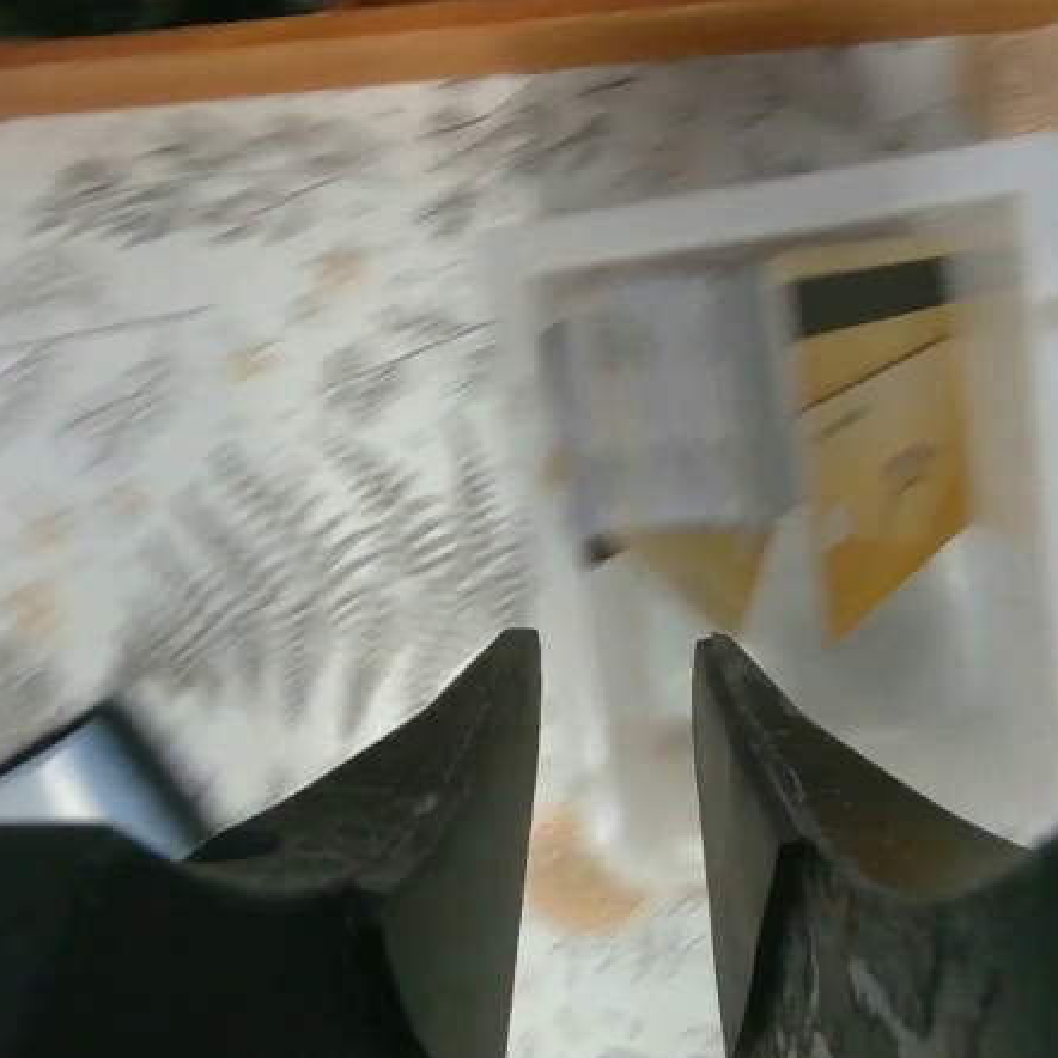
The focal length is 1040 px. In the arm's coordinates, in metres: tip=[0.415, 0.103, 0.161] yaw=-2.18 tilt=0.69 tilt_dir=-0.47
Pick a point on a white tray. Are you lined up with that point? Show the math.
White tray: at (1032, 396)
Going straight down, the gripper lands at: (681, 487)
Error right in the picture: about 0.097 m
Error up in the picture: about 0.026 m
Picture right, in the arm's axes = (cos(yaw), sin(yaw)) = (cos(-2.18), sin(-2.18)) = (-0.572, -0.820)
Picture up, in the arm's axes = (-sin(yaw), cos(yaw)) = (0.820, -0.572)
Move = error right * picture right + error up * picture up = 0.097 * (-0.572, -0.820) + 0.026 * (0.820, -0.572) = (-0.034, -0.094) m
New position = tip + move = (0.415, 0.103) + (-0.034, -0.094) = (0.381, 0.009) m
Distance to move = sqrt((-0.034)^2 + (-0.094)^2) = 0.100 m
Lined up (within 0.02 m)? 0.100 >= 0.02, so no
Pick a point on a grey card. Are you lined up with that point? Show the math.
Grey card: at (673, 410)
Going straight down, the gripper lands at: (681, 487)
Error right in the picture: about -0.002 m
Error up in the picture: about 0.023 m
Picture right, in the arm's axes = (cos(yaw), sin(yaw)) = (cos(-2.18), sin(-2.18)) = (-0.572, -0.820)
Picture up, in the arm's axes = (-sin(yaw), cos(yaw)) = (0.820, -0.572)
Move = error right * picture right + error up * picture up = -0.002 * (-0.572, -0.820) + 0.023 * (0.820, -0.572) = (0.020, -0.012) m
New position = tip + move = (0.415, 0.103) + (0.020, -0.012) = (0.435, 0.091) m
Distance to move = sqrt(0.020^2 + (-0.012)^2) = 0.023 m
Lined up (within 0.02 m)? 0.023 >= 0.02, so no
